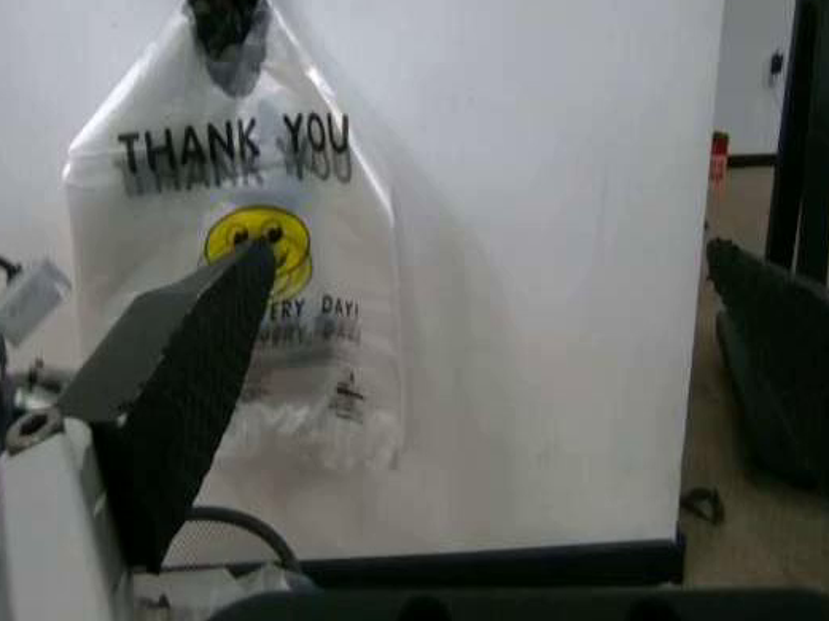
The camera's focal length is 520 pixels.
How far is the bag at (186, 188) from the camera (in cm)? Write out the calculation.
True span ~ 29.5 cm
Edge pixels: (68, 195), (382, 179)
Span in pixels = sqrt((382 - 68)**2 + (195 - 179)**2) = 314 px
Distance from the camera = focal length * true span / span in pixels = 520 * 29.5 / 314 = 48.9 cm
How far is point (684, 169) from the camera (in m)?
0.567
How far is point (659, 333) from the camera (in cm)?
60.7
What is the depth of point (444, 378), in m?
0.610
